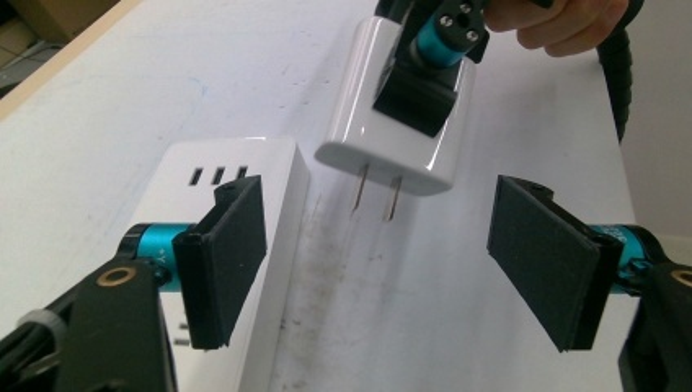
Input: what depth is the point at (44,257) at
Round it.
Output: 23 centimeters
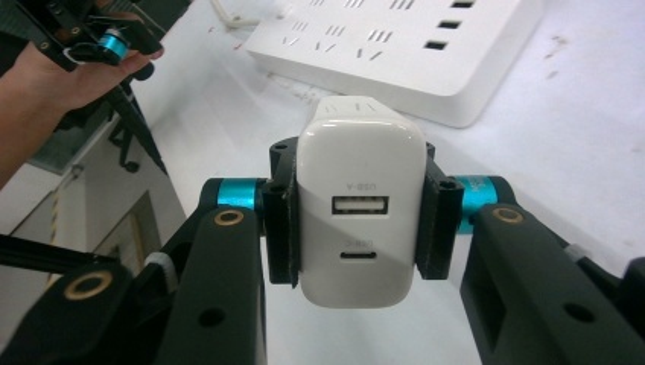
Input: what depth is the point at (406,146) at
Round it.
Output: 8 centimeters
